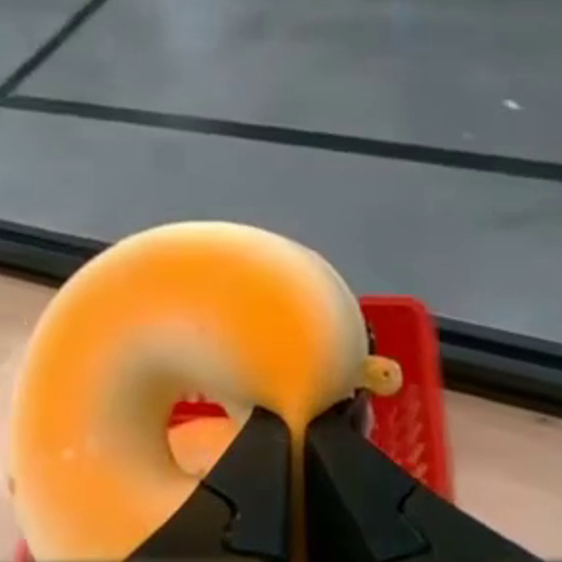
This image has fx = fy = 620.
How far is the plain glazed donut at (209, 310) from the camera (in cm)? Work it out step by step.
Real span ≈ 6.6 cm
Opposite edges: (11, 434), (363, 323)
Span in the image = √((363 − 11)² + (434 − 323)²) = 369 px
Depth = focal length × real span / span in the image = 620 × 6.6 / 369 = 11.1 cm
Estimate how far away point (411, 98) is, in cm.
174.7
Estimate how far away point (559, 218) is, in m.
1.386
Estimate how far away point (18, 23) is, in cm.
228.6
